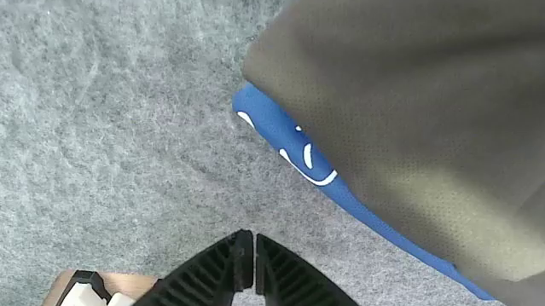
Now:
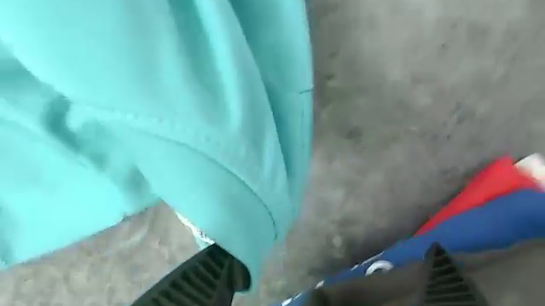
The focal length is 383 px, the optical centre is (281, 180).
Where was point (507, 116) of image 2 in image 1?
out of view
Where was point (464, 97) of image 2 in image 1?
out of view
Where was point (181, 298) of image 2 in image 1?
on the gripper
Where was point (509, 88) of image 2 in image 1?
out of view
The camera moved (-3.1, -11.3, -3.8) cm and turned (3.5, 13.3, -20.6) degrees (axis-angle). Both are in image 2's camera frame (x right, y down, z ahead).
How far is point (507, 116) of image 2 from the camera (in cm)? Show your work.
Same point in image 1: out of view, so can't triangulate
Estimated depth ≈ 19.0 cm
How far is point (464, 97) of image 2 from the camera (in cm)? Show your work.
Same point in image 1: out of view, so can't triangulate
Estimated depth ≈ 18.6 cm
